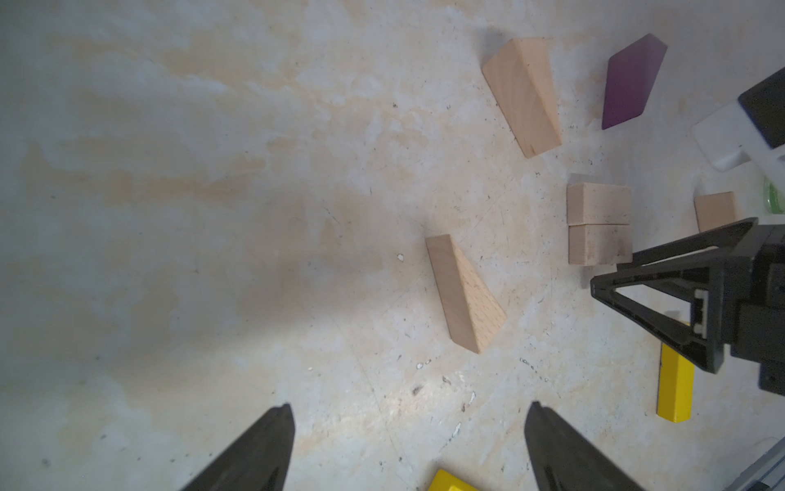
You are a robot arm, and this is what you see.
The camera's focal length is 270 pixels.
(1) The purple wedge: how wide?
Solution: The purple wedge has a width of 3.7 cm.
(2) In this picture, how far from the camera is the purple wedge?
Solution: Relative to the camera, the purple wedge sits at a depth of 20.7 cm.
